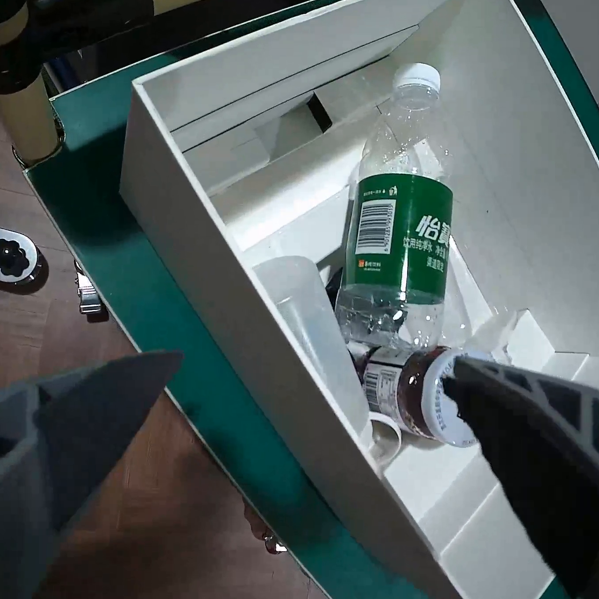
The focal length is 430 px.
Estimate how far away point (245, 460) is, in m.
0.270
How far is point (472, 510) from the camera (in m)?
0.246
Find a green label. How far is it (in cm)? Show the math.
Pixel: (403, 212)
Edge pixels: (393, 287), (406, 174)
Apparent size = √((406 − 393)² + (287 − 174)²) = 114 px
Real size ≈ 6.4 cm
Distance from the camera = focal length × real size / apparent size = 430 × 6.4 / 114 = 24.1 cm
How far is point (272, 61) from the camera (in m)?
0.196
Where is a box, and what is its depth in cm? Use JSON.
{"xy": [234, 173], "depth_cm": 25.2}
